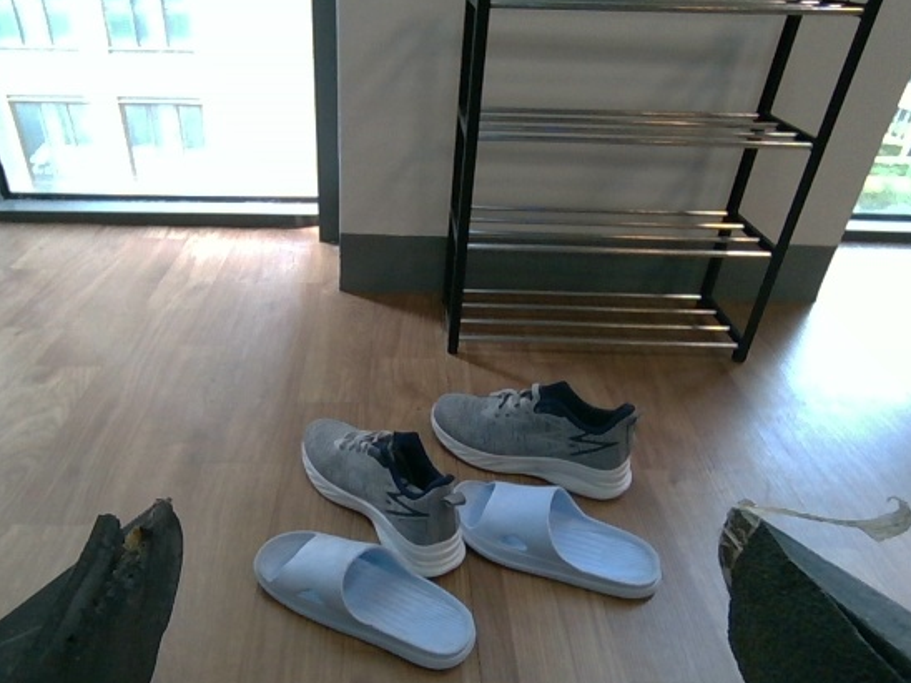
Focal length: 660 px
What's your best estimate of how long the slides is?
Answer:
around 0.236 m
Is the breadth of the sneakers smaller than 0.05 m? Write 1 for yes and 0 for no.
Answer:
0
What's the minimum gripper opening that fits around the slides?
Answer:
around 0.090 m
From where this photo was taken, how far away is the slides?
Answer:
around 0.647 m
